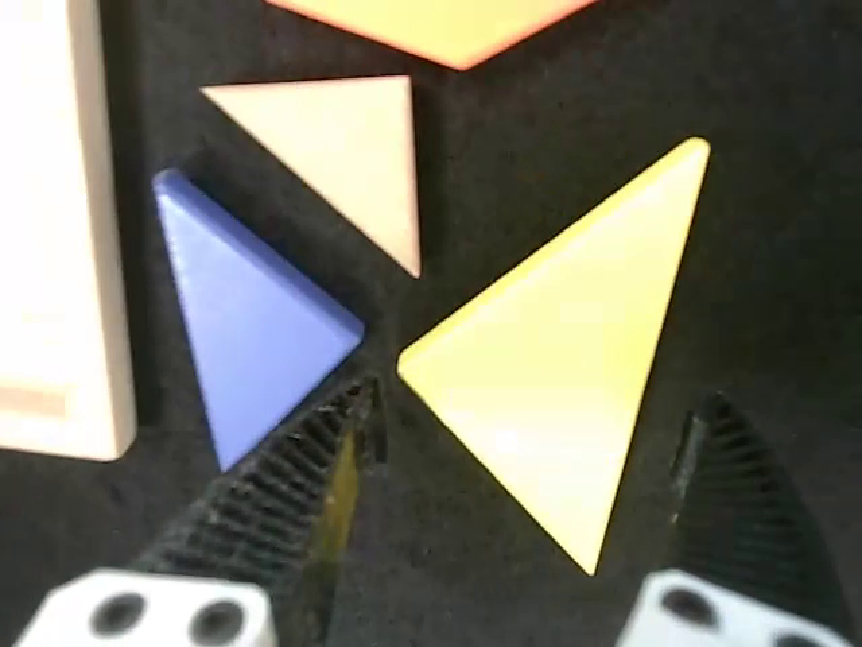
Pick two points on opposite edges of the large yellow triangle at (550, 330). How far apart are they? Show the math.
Real size ≈ 4.0 cm
Edges: (462, 306), (653, 359)
Apparent size = √((653 - 462)² + (359 - 306)²) = 198 px
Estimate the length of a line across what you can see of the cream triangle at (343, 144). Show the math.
Real size ≈ 2.5 cm
Edges: (310, 183), (402, 77)
Apparent size = √((402 - 310)² + (183 - 77)²) = 140 px
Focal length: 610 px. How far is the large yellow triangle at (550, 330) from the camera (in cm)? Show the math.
Depth = focal length × real size / apparent size = 610 × 4.0 / 198 = 12.3 cm
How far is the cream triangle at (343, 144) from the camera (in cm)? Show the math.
Depth = focal length × real size / apparent size = 610 × 2.5 / 140 = 10.9 cm
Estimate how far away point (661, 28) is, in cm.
10.1
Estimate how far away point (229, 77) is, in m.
0.108
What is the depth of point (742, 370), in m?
0.126
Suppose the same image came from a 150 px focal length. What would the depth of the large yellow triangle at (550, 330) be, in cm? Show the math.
Depth = focal length × real size / apparent size = 150 × 4.0 / 198 = 3.0 cm
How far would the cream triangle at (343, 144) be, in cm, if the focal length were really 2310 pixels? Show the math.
Depth = focal length × real size / apparent size = 2310 × 2.5 / 140 = 41.2 cm
